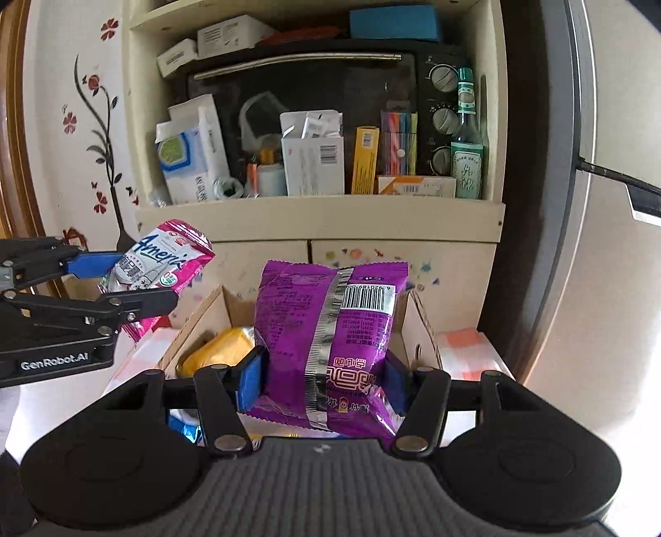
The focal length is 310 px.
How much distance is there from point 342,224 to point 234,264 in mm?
165

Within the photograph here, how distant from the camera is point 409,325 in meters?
0.411

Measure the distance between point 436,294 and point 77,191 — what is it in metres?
1.286

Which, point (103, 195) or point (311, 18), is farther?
point (103, 195)

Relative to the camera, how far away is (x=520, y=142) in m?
0.379

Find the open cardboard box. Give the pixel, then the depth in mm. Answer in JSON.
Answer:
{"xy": [417, 318], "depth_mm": 375}

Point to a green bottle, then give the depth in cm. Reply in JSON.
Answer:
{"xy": [467, 140], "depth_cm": 36.7}

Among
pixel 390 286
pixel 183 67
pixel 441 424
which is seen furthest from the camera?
pixel 183 67

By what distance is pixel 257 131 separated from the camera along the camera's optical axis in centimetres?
42.8

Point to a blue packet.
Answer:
[186, 430]

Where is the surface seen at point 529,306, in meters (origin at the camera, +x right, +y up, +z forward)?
(0.333, -0.038, 0.413)

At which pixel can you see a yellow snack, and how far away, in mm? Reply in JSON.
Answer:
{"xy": [218, 351], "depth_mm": 314}

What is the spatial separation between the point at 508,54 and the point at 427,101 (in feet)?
0.626

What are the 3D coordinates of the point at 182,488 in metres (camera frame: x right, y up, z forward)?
(-0.024, -0.036, 0.041)

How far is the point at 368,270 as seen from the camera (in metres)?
0.155

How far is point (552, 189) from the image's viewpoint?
330mm

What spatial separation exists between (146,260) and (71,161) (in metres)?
1.172

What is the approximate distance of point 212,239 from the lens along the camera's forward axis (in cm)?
41.7

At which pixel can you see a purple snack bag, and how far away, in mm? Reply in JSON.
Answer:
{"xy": [330, 330], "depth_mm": 130}

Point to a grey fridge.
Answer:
(598, 206)

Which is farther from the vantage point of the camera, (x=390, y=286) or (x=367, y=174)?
(x=367, y=174)

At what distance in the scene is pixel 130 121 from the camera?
0.346m

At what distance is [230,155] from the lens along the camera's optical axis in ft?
1.450
